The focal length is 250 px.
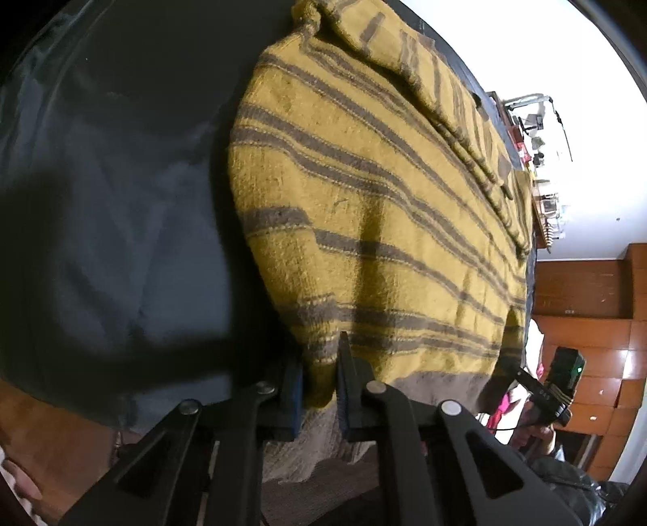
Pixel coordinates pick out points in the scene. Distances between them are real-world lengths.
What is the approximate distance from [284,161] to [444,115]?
0.650 ft

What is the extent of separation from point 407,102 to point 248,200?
176 millimetres

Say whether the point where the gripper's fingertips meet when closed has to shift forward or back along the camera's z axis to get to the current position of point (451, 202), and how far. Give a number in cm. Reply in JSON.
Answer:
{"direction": "forward", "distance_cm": 6.6}

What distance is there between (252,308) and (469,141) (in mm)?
284

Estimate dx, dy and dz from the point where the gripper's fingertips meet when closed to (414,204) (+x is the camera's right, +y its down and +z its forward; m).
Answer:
(0.068, -0.084, 0.031)

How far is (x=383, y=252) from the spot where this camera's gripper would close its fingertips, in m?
0.06

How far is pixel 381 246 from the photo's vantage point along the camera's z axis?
0.13 meters

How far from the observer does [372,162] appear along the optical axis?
13.8cm

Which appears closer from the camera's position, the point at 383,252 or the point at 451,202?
the point at 383,252

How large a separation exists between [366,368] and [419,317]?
0.223ft

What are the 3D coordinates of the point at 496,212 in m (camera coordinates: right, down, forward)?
(0.254, -0.088, 0.278)

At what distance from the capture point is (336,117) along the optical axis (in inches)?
4.86

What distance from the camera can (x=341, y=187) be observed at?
128mm

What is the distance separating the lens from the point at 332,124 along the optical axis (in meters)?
0.12

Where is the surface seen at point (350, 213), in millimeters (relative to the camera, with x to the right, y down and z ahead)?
(17, -33, 131)

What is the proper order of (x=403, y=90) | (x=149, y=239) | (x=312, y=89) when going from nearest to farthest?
(x=149, y=239)
(x=312, y=89)
(x=403, y=90)

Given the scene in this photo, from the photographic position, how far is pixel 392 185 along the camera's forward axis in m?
0.14

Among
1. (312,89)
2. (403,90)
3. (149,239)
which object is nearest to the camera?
(149,239)

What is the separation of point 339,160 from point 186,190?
0.08 meters

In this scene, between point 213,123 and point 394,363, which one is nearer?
point 213,123

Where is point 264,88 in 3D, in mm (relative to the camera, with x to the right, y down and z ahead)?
(-26, -89, 92)

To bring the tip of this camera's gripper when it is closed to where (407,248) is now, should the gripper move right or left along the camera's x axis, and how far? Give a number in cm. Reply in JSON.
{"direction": "right", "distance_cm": 5.5}

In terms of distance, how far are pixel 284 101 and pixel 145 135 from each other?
0.228 ft

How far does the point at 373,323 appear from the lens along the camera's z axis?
13.0cm

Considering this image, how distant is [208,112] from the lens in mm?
87

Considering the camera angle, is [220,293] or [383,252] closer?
[220,293]

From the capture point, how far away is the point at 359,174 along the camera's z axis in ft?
0.44
